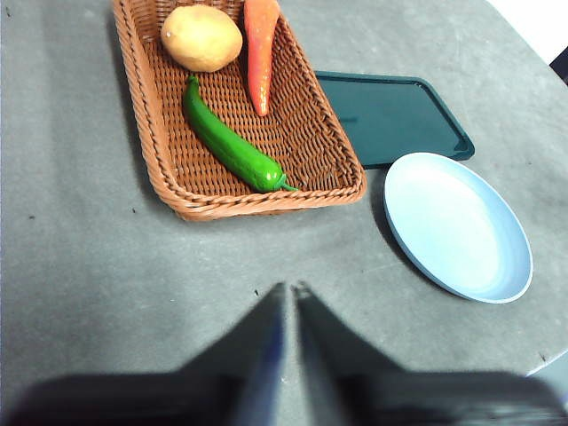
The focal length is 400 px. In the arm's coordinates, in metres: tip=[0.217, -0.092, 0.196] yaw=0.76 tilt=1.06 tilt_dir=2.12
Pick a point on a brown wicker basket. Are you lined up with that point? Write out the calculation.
Brown wicker basket: pixel (154, 133)
Where the gripper would land, going straight down: (191, 416)
Error right in the picture ~ -0.068 m
Error up in the picture ~ 0.186 m
Picture right, in the arm's axes = (cos(yaw), sin(yaw)) = (cos(0.76), sin(0.76)) = (0.725, 0.689)
Picture up, in the arm's axes = (-sin(yaw), cos(yaw)) = (-0.689, 0.725)
Move = error right * picture right + error up * picture up = -0.068 * (0.725, 0.689) + 0.186 * (-0.689, 0.725) = (-0.177, 0.088) m
Goal = tip + move = (0.217, -0.092) + (-0.177, 0.088) = (0.040, -0.004) m
Length of the move = sqrt((-0.177)**2 + 0.088**2) = 0.198 m
Lined up (within 0.02 m)? 0.198 >= 0.02, so no
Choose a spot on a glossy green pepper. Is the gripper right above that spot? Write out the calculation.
Glossy green pepper: pixel (229, 140)
Where the gripper would land, going straight down: (191, 416)
Error right in the picture ~ -0.006 m, after correcting for the viewing angle (in raw pixels, the point is right of the landing spot)
Error up in the picture ~ 0.223 m
Picture right, in the arm's axes = (cos(yaw), sin(yaw)) = (cos(0.76), sin(0.76)) = (0.725, 0.689)
Picture up, in the arm's axes = (-sin(yaw), cos(yaw)) = (-0.689, 0.725)
Move = error right * picture right + error up * picture up = -0.006 * (0.725, 0.689) + 0.223 * (-0.689, 0.725) = (-0.158, 0.158) m
Goal = tip + move = (0.217, -0.092) + (-0.158, 0.158) = (0.059, 0.066) m
Length of the move = sqrt((-0.158)**2 + 0.158**2) = 0.223 m
Lined up (within 0.02 m)? 0.223 >= 0.02, so no
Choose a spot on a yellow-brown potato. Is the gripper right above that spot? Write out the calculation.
Yellow-brown potato: pixel (202, 37)
Where the gripper would land, going straight down: (191, 416)
Error right in the picture ~ -0.051 m, after correcting for the viewing angle (in raw pixels, the point is right of the landing spot)
Error up in the picture ~ 0.320 m
Picture right, in the arm's axes = (cos(yaw), sin(yaw)) = (cos(0.76), sin(0.76)) = (0.725, 0.689)
Picture up, in the arm's axes = (-sin(yaw), cos(yaw)) = (-0.689, 0.725)
Move = error right * picture right + error up * picture up = -0.051 * (0.725, 0.689) + 0.320 * (-0.689, 0.725) = (-0.257, 0.197) m
Goal = tip + move = (0.217, -0.092) + (-0.257, 0.197) = (-0.040, 0.105) m
Length of the move = sqrt((-0.257)**2 + 0.197**2) = 0.324 m
Lined up (within 0.02 m)? 0.324 >= 0.02, so no
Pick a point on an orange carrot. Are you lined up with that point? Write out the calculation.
Orange carrot: pixel (260, 51)
Where the gripper would land, going straight down: (191, 416)
Error right in the picture ~ 0.010 m
Error up in the picture ~ 0.345 m
Picture right, in the arm's axes = (cos(yaw), sin(yaw)) = (cos(0.76), sin(0.76)) = (0.725, 0.689)
Picture up, in the arm's axes = (-sin(yaw), cos(yaw)) = (-0.689, 0.725)
Move = error right * picture right + error up * picture up = 0.010 * (0.725, 0.689) + 0.345 * (-0.689, 0.725) = (-0.230, 0.257) m
Goal = tip + move = (0.217, -0.092) + (-0.230, 0.257) = (-0.013, 0.165) m
Length of the move = sqrt((-0.230)**2 + 0.257**2) = 0.345 m
Lined up (within 0.02 m)? 0.345 >= 0.02, so no
